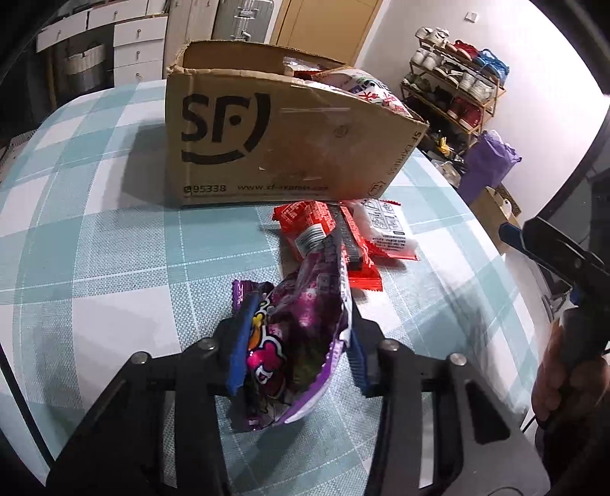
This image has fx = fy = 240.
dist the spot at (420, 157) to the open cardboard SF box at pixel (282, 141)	41.3 cm
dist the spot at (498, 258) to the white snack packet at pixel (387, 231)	31.9 cm
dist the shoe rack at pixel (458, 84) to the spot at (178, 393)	203.1 cm
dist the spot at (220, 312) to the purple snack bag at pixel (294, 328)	8.1 cm
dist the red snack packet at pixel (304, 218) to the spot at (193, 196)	9.8 cm
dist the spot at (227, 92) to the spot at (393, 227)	18.7 cm
